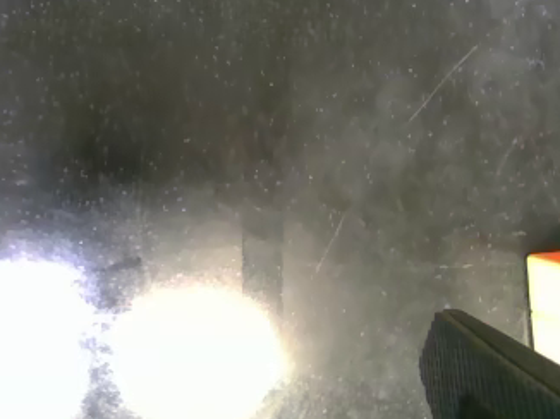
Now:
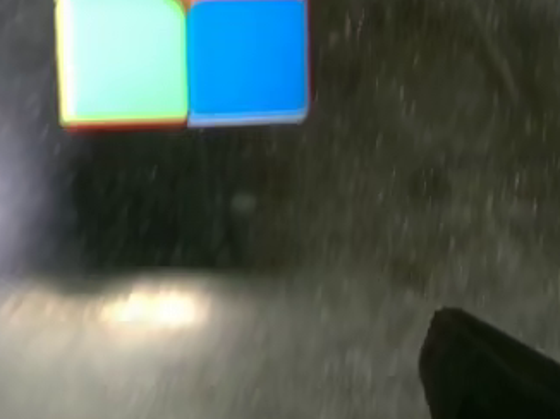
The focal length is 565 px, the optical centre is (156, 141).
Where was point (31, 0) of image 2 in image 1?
[501, 295]
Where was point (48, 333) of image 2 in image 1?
out of view
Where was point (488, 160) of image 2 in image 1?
out of view
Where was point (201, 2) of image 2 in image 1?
out of view
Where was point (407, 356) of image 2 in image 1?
out of view
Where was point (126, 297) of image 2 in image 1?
out of view
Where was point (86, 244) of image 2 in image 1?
out of view
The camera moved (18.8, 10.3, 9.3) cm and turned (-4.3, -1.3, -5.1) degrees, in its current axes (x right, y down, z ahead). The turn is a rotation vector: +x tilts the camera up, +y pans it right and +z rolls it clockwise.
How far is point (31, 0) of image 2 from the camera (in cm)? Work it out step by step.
Same point in image 1: (501, 295)
Lens distortion: small
With the camera's turn undone = (501, 295) rotated by (4.3, 1.3, 5.1) degrees = (499, 282)
Disparity in x = 499 - 31 = 468 px
Pixels from centre = 499 - 156 = 343 px
Depth = (focal length * move right - pixels from centre * move ahead) / disparity = (565 * 18.8 - 343 * 9.3) / 468 = (10622 - 3189.9) / 468 = 7432.1 / 468 = 15.9 cm
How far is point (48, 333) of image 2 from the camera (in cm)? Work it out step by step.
Same point in image 1: out of view, so can't triangulate
Depth by eye: about 16.1 cm
